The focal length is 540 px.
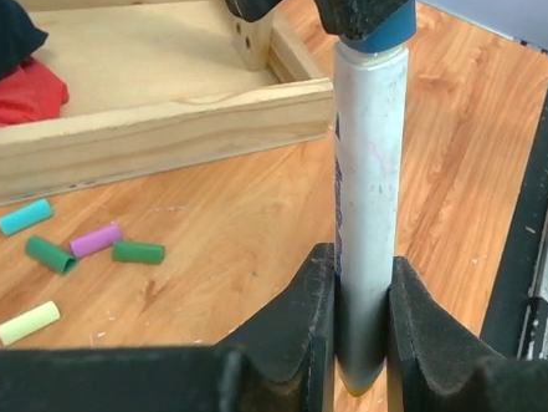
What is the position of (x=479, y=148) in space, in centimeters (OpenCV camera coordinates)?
(19.4, -5.4, 48.3)

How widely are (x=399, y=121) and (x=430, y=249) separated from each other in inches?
12.86

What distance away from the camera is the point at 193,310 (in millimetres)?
347

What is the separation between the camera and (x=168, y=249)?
376 mm

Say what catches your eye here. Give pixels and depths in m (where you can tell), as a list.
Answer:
- smooth blue plastic cap [388,29]
- loose caps [51,255]: 0.353 m
- pen [369,192]: 0.096 m

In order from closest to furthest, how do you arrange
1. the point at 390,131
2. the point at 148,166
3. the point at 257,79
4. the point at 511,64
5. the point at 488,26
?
the point at 390,131
the point at 148,166
the point at 257,79
the point at 511,64
the point at 488,26

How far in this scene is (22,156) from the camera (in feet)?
1.187

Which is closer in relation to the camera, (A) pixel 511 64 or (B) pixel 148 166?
(B) pixel 148 166

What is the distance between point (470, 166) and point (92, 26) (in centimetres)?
36.7

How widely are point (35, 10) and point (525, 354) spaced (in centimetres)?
50.4

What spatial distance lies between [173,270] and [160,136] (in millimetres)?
96

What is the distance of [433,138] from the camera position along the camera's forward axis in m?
0.484

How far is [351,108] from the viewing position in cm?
8.7

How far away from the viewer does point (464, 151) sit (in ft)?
1.563

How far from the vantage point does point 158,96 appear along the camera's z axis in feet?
1.535

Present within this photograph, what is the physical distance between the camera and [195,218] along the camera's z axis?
1.297 feet

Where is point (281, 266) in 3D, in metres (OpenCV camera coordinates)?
(0.007, 0.042, 0.375)

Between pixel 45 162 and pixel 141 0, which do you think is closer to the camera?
pixel 45 162
